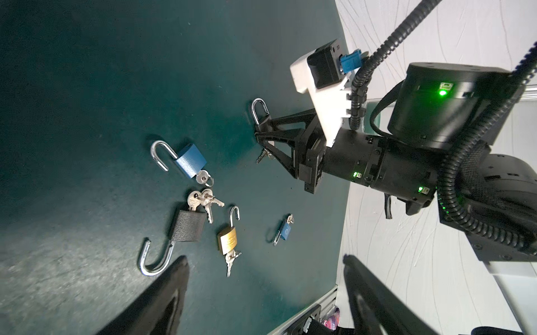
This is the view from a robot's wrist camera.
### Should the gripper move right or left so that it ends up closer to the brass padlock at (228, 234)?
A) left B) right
A

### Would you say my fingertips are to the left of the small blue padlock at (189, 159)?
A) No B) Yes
A

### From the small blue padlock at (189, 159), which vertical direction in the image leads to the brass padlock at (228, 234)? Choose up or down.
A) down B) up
A

